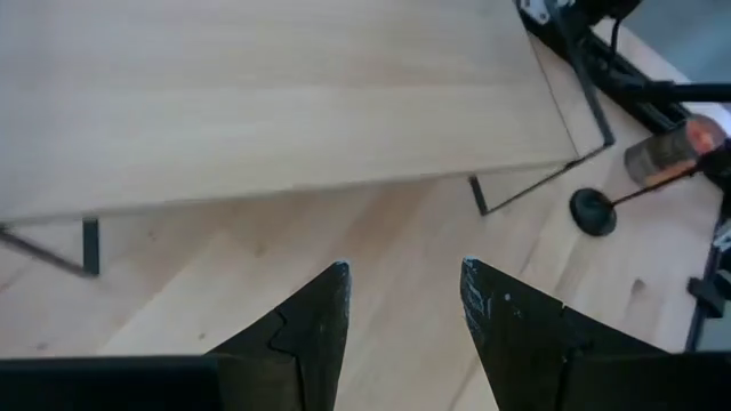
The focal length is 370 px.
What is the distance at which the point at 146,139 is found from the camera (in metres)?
0.218

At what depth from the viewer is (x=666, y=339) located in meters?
0.456

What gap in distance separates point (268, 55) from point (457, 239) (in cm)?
27.5

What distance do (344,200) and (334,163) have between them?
5.98 inches

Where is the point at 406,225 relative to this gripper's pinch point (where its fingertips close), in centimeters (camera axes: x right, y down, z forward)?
(3.2, -0.1, 29.9)

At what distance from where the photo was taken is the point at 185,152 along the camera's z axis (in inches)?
8.75

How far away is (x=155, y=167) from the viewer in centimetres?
21.4

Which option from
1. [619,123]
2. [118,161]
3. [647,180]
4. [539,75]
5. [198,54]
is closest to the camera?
[118,161]

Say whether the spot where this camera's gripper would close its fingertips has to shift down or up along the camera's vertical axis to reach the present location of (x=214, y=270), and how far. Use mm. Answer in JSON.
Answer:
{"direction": "down", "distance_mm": 37}

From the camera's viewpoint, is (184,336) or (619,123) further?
(619,123)

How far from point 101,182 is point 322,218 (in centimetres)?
20.9

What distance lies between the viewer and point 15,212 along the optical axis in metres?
0.188

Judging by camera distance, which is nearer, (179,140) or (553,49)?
(179,140)

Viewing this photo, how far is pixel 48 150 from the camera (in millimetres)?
200

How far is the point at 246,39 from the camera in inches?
10.22

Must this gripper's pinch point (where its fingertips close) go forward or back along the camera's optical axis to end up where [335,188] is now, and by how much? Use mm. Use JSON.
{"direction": "forward", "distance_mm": 137}

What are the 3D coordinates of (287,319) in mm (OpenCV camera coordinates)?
(-15, 21, 70)

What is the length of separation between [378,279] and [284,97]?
0.677 ft

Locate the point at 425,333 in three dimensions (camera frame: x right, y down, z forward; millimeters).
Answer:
(58, 126, 374)

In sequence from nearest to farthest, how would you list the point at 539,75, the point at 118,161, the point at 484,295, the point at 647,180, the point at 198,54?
the point at 484,295
the point at 118,161
the point at 198,54
the point at 539,75
the point at 647,180

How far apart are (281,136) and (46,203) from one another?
0.131 meters

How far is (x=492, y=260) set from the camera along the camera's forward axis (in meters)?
0.425

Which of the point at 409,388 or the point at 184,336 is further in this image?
the point at 409,388

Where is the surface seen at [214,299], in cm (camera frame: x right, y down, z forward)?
(-13.9, 8.1, 33.2)

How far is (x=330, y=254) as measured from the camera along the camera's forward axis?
1.230 ft

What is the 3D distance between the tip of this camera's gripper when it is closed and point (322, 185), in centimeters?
14.1

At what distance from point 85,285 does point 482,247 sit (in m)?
0.390
